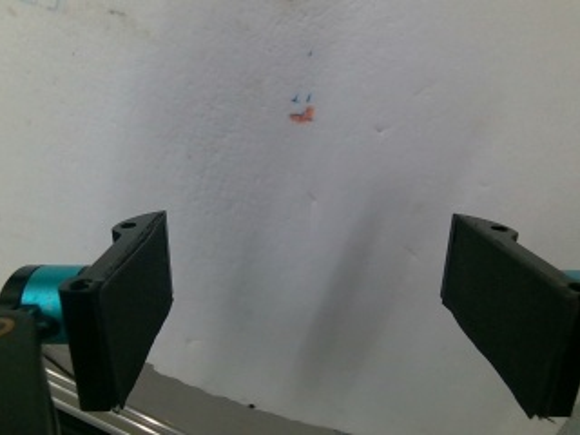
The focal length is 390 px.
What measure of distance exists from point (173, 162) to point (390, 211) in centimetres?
8.8

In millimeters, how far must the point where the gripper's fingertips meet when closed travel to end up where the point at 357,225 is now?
47

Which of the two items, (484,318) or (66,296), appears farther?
(484,318)

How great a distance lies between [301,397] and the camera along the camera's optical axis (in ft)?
0.579

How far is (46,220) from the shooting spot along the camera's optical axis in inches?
6.76

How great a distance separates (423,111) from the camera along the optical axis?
14.2cm

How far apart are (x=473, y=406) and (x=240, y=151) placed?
0.143 meters

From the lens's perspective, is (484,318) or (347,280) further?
(347,280)

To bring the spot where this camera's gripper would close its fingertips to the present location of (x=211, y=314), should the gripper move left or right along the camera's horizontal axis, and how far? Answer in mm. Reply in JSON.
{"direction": "left", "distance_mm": 38}

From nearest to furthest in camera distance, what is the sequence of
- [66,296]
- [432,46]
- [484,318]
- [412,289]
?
[66,296] < [484,318] < [432,46] < [412,289]

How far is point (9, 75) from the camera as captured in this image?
0.520ft

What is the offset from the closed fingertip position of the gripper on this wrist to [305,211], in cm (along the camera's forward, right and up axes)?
(4.2, 0.3, 1.0)

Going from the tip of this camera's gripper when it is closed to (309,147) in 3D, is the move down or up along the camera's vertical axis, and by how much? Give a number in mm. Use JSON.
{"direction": "up", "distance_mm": 34}

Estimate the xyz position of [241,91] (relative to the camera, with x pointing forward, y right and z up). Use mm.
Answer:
(149, -18, 48)

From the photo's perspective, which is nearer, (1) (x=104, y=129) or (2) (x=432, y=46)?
(2) (x=432, y=46)

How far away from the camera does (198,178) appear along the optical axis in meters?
0.158

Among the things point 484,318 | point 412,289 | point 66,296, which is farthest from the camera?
point 412,289

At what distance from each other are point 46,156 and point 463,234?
165mm

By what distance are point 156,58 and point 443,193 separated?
4.73 inches

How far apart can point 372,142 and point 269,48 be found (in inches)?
2.02

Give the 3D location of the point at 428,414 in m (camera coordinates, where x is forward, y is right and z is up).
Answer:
(0.171, 0.059, -0.084)

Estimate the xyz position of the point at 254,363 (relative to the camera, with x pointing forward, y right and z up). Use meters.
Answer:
(0.175, -0.016, -0.065)

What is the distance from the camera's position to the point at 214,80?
0.149m

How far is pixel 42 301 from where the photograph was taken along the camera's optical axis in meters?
0.073

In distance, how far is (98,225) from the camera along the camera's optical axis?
0.169 metres

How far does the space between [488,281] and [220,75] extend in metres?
0.115

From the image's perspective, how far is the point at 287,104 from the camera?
14.7 centimetres
